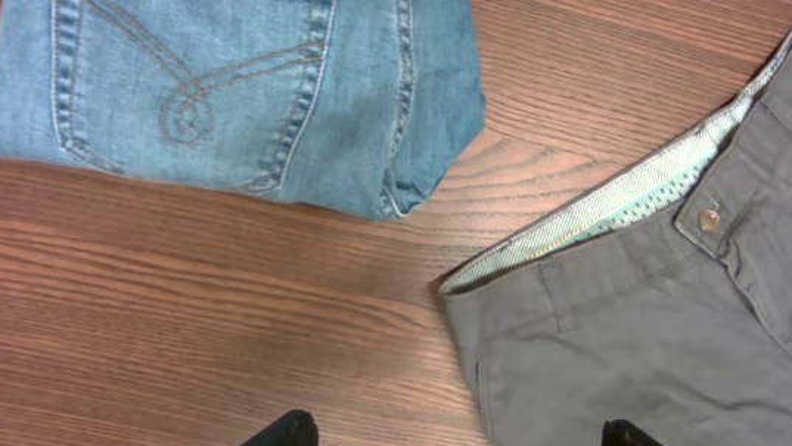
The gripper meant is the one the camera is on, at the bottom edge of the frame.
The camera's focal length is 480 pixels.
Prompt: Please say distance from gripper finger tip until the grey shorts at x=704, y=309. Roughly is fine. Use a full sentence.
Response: Measured from the fingertips, the grey shorts are 12 inches away.

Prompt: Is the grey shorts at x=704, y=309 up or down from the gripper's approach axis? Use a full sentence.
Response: To aim directly at the grey shorts at x=704, y=309, the end effector must shift, in its own frame, down.

